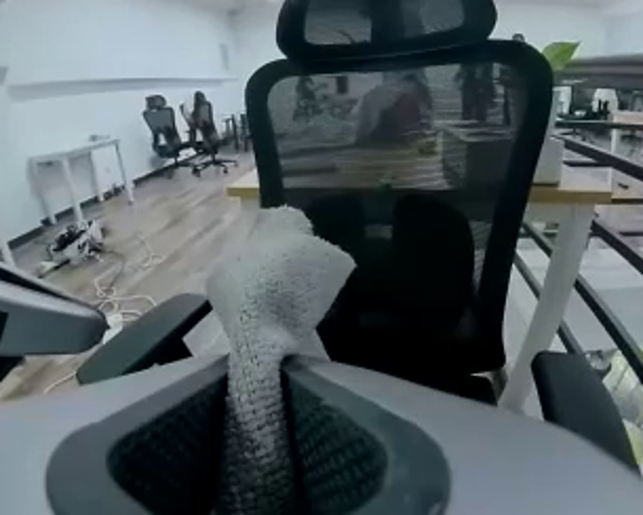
closest to cam between the spot at (x=334, y=144) and the spot at (x=517, y=294)?
spot at (x=334, y=144)

Estimate the distance from the camera to the spot at (x=256, y=121). [m] Leave out the unit.
0.56

Which one is more in the foreground, the spot at (x=104, y=140) or the spot at (x=228, y=385)?
spot at (x=228, y=385)

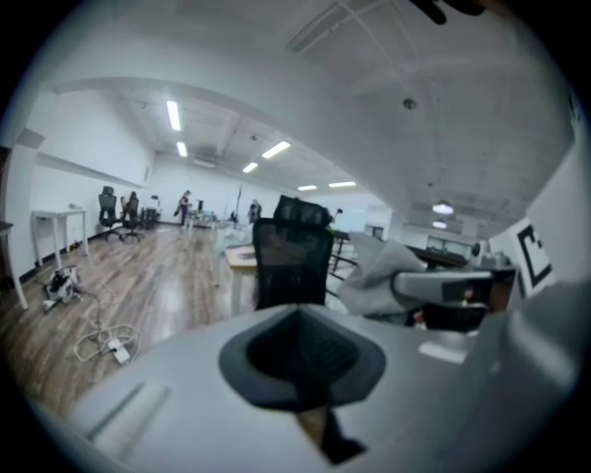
closest to cam between the spot at (x=319, y=163) and the spot at (x=240, y=308)?
spot at (x=240, y=308)

Estimate the distance from the camera to the spot at (x=306, y=187). [m] Leave out the unit.
5.66

Which one is more in the foreground, the spot at (x=263, y=226) or the spot at (x=366, y=298)?
spot at (x=366, y=298)

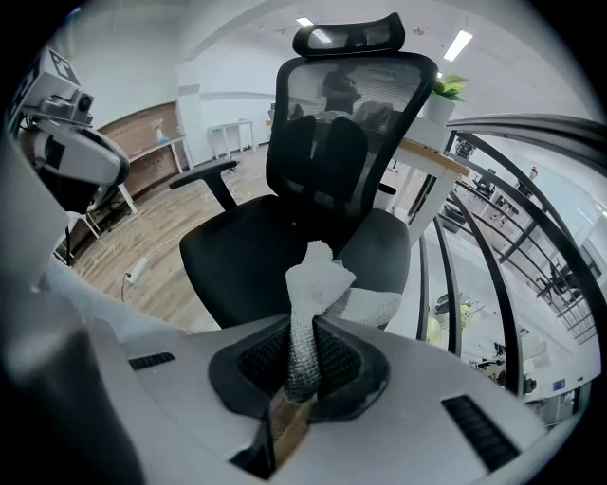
closest to cam between the spot at (x=329, y=187) and the spot at (x=252, y=191)?
spot at (x=329, y=187)

Estimate the distance from the camera to the spot at (x=239, y=294). [m] Leave out the unit.
0.31

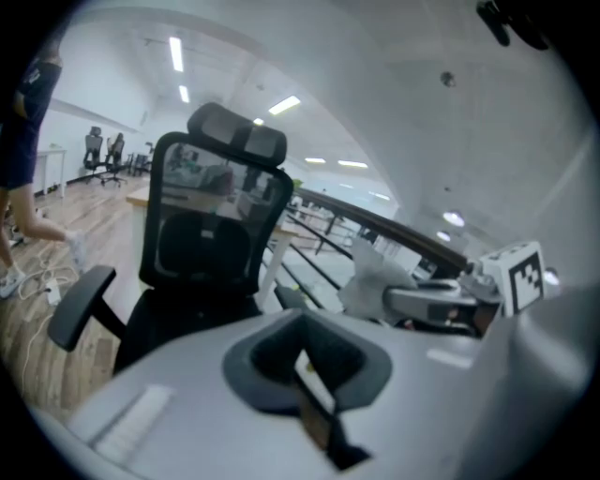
closest to cam between the spot at (x=218, y=164) and the spot at (x=288, y=202)?
spot at (x=218, y=164)

Estimate the distance from the camera to the spot at (x=323, y=163). [m] Leave out the unit.
5.73

